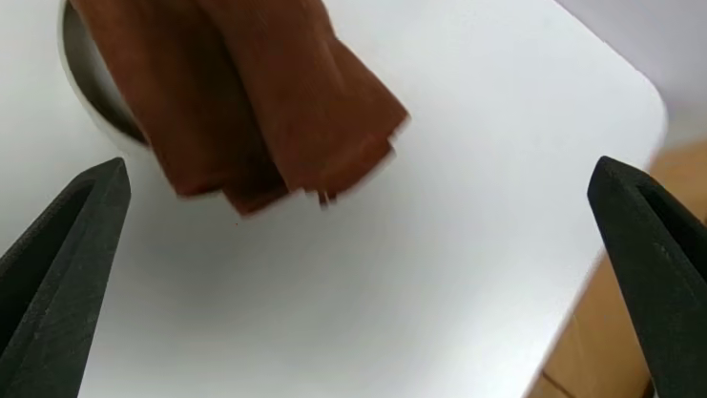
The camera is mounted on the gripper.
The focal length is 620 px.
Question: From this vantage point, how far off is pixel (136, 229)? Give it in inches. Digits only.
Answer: 11.9

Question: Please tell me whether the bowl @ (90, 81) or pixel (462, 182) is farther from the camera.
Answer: pixel (462, 182)

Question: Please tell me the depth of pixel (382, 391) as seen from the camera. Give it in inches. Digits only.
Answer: 13.1

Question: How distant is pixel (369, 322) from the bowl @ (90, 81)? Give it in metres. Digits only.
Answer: 0.186

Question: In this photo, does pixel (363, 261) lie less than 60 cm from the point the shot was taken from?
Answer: Yep.

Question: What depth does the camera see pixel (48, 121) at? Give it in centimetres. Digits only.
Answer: 29.8

